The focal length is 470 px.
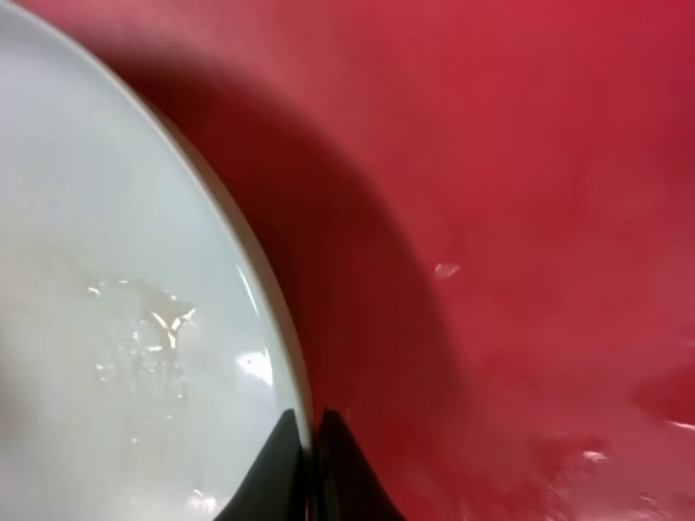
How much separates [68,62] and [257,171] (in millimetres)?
49

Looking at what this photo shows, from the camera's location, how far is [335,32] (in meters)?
0.096

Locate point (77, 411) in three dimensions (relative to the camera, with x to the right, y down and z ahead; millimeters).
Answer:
(-75, 42, 124)

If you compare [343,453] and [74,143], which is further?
[74,143]

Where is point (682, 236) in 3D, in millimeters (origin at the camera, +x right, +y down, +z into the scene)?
(63, -5, 93)

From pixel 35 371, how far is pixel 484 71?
0.136 metres

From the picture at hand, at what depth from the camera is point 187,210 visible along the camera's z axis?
10.1 centimetres

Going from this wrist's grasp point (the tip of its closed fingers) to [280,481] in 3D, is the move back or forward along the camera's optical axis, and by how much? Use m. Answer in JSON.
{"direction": "back", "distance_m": 0.030}

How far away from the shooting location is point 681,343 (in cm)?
9.7

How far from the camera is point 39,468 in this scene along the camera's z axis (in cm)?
13.2

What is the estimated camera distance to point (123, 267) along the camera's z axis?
10.9cm

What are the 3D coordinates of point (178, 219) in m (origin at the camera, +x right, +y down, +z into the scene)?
(-0.038, -0.009, 0.102)

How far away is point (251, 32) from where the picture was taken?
99 mm

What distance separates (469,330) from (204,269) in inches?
2.36

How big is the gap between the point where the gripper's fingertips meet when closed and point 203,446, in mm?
37

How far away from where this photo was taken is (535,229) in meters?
0.097

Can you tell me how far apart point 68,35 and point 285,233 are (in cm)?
7.1

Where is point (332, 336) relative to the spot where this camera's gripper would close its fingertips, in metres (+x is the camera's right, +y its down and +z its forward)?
(0.004, -0.016, 0.017)

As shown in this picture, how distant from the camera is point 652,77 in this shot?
8.8 centimetres

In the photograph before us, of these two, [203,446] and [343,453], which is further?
[203,446]

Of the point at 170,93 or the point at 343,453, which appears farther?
the point at 170,93

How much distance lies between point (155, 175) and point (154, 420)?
63 millimetres

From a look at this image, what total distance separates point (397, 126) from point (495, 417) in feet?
0.223

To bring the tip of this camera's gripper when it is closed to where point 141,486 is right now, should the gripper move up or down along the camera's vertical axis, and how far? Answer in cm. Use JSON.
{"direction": "down", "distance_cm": 2.7}

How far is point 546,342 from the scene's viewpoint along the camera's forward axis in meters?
0.102
